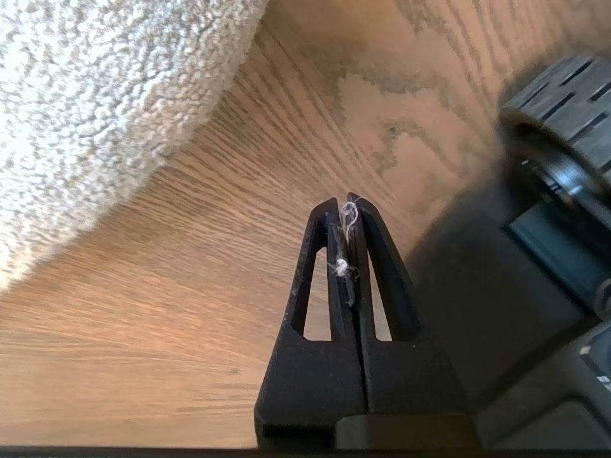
Does point (9, 28) sit beyond the 10 centimetres mark from the camera? Write 1 for yes and 0 for no.
Answer:
1
Distance from camera to point (441, 35): does it exceed 67 centimetres? Write 1 for yes and 0 for no.
Answer:
0
So how far away from us is point (549, 282) in this picture? [cm]
Answer:
Around 32.1 centimetres.
What's the distance to point (204, 166) from the camera position? [cm]
Answer:
Estimated at 26.4 centimetres.
How far is point (222, 221) from where the picture was taken? [cm]
Answer:
Close to 30.8 centimetres.
